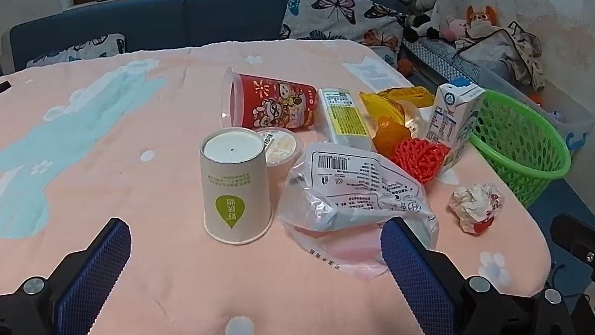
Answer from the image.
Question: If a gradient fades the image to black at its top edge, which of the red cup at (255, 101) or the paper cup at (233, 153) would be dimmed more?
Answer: The red cup.

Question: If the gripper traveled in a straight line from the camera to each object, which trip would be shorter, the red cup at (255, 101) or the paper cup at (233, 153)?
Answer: The paper cup.

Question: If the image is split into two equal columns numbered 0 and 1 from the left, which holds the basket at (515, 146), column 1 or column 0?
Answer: Column 1.

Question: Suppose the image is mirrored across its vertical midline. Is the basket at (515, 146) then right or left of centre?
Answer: Left.

